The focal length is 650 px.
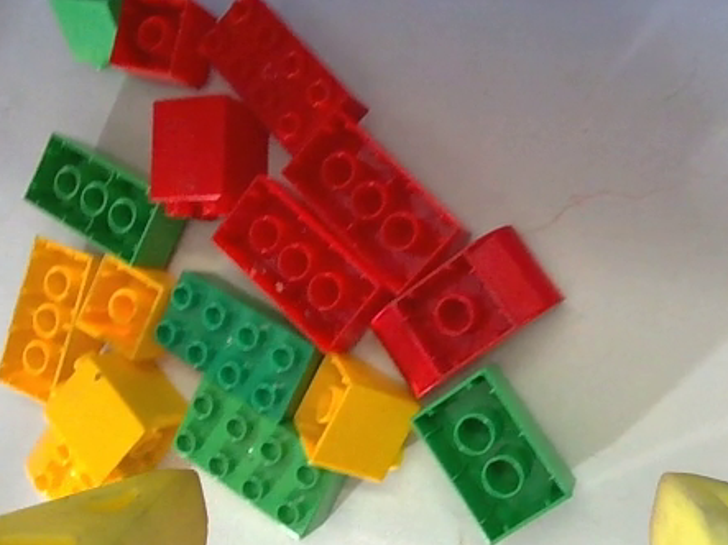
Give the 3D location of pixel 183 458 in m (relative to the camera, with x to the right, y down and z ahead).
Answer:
(-0.074, 0.077, 0.272)

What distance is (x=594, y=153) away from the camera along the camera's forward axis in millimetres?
217

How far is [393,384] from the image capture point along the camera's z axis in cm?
23.2

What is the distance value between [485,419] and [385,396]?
1.36 inches

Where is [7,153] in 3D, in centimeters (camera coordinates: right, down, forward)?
(-16.7, -5.6, 31.8)

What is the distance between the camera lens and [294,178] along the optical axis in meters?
0.234

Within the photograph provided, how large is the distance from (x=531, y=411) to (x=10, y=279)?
0.802 feet

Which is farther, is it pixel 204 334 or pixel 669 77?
pixel 204 334

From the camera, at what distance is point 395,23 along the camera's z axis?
0.247 meters

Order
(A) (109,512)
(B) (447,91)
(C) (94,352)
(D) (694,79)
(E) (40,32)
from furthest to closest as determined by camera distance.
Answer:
1. (E) (40,32)
2. (C) (94,352)
3. (B) (447,91)
4. (D) (694,79)
5. (A) (109,512)

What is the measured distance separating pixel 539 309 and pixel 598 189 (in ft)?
0.160

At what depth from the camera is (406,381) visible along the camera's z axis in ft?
0.733

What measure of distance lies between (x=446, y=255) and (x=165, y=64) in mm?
141

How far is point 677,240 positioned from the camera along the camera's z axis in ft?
0.672

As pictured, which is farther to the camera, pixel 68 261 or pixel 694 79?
pixel 68 261

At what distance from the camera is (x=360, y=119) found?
249 mm

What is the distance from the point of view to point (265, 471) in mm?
236

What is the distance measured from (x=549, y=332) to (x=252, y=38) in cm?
15.4

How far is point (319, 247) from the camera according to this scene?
9.14 inches

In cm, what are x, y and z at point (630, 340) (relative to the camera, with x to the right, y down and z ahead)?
(8.9, 2.3, 20.9)

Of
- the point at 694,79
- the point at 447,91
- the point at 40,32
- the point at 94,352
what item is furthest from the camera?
the point at 40,32

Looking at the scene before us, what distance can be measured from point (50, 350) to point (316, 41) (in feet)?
0.543

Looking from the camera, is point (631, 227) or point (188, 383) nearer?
point (631, 227)
